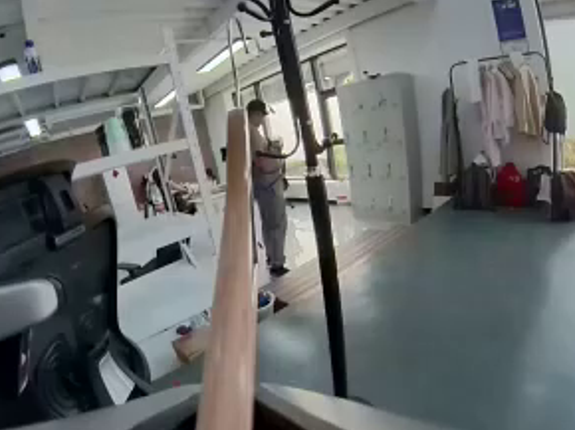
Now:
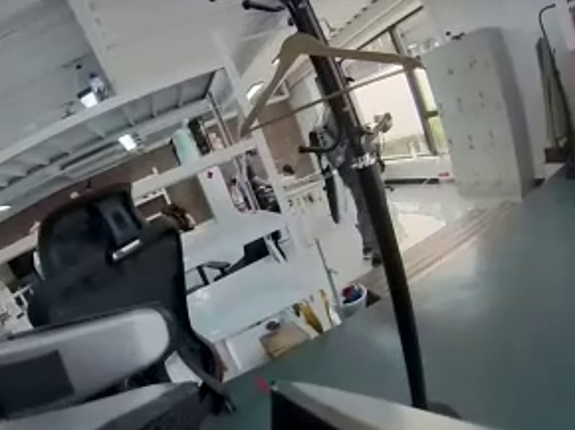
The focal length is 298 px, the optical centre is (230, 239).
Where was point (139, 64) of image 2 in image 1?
[70, 44]
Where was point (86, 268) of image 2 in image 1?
[24, 252]
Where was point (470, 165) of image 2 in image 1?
[367, 191]
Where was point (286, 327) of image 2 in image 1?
[198, 332]
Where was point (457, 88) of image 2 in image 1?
[364, 121]
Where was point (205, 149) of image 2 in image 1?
[137, 143]
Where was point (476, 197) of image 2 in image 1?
[370, 219]
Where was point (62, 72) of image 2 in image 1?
out of view
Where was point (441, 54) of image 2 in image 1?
[355, 89]
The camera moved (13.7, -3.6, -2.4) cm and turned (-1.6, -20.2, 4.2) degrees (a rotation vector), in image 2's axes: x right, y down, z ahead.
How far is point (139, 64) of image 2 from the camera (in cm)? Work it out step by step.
Same point in image 1: (70, 44)
Lens distortion: too large to triangulate
Estimated depth ≈ 309.7 cm
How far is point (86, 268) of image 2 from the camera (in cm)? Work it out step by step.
Same point in image 1: (24, 252)
Lens distortion: too large to triangulate
Estimated depth ≈ 66.6 cm
